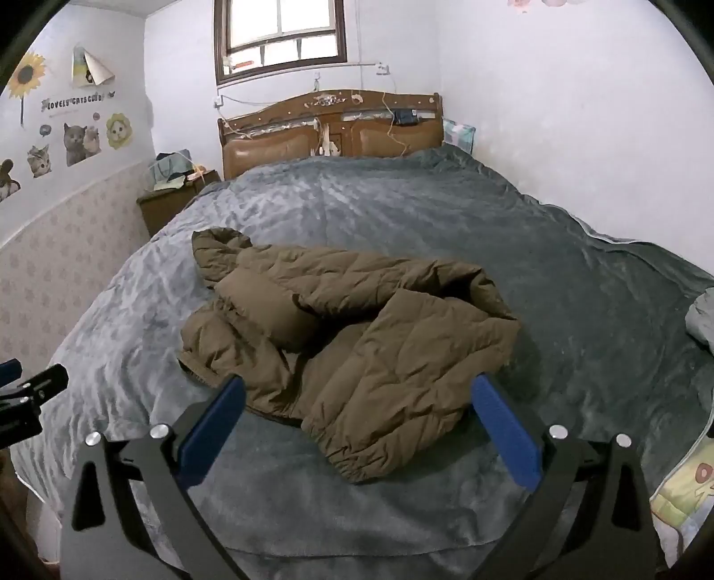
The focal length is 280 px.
Q1. What's the camera's distance to the spot at pixel (549, 310) in metres? Roughly is fine.
A1. 0.50

Q2. Can you tell how far the spot at pixel (326, 103) is from the camera in metres? Roughly is fine.
A2. 1.83

Q3. What is the distance between the camera and the spot at pixel (477, 328) in metres? Roughly is fine.
A3. 0.31

Q4. Which is at a greater distance from the camera, the spot at pixel (203, 262) or the spot at pixel (382, 481)?
A4. spot at pixel (203, 262)

Q5. How far is the spot at pixel (180, 104) from where the picture was taken in metres? Roughly is fine.
A5. 1.60

